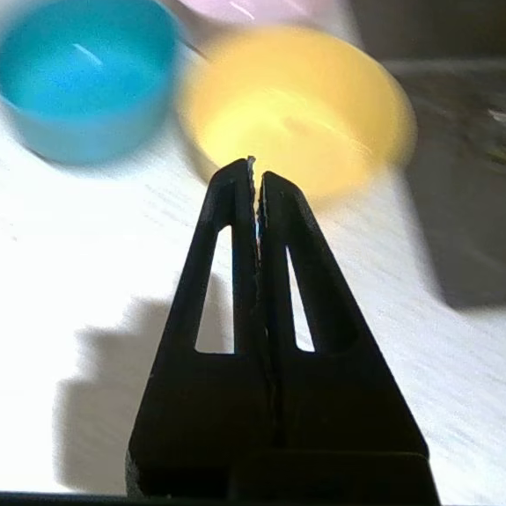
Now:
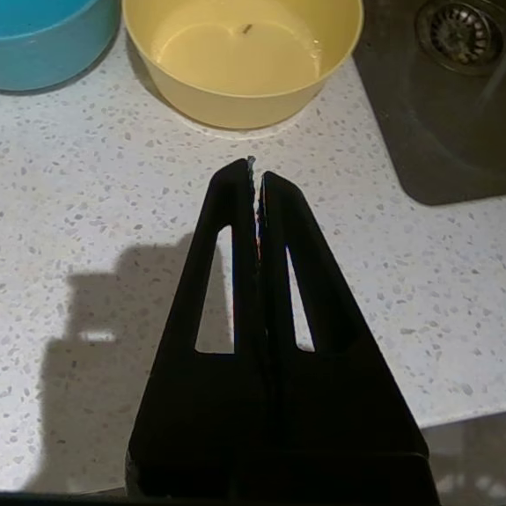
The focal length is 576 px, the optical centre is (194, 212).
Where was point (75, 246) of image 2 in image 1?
[110, 316]
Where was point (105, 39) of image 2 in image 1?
[159, 123]
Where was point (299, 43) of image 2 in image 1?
[340, 142]
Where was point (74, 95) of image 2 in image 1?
[124, 171]
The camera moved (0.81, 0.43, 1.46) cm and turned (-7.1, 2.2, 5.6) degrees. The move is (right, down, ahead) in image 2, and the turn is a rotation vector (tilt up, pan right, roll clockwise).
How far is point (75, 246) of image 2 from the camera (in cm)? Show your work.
In image 1: (110, 316)
Lens distortion: small
Without the rotation = (110, 316) rotated by (7.1, -2.2, -5.6) degrees = (96, 253)
Shift in x = 96 − 75 = 21 px
Pixels from centre = 96 − 194 = -98 px
Depth = (focal length × move right − pixels from centre × move ahead) / shift = (576 × 0.81 − (-98) × 1.46) / 21 = (466.56 − (-143.08)) / 21 = 609.64 / 21 = 29.0 cm
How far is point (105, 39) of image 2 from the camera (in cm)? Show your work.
In image 1: (159, 123)
Lens distortion: small
Without the rotation = (159, 123) rotated by (7.1, -2.2, -5.6) degrees = (123, 53)
Shift in x = 123 − 105 = 18 px
Pixels from centre = 123 − 194 = -71 px
Depth = (focal length × move right − pixels from centre × move ahead) / shift = (576 × 0.81 − (-71) × 1.46) / 18 = (466.56 − (-103.66)) / 18 = 570.22 / 18 = 31.7 cm
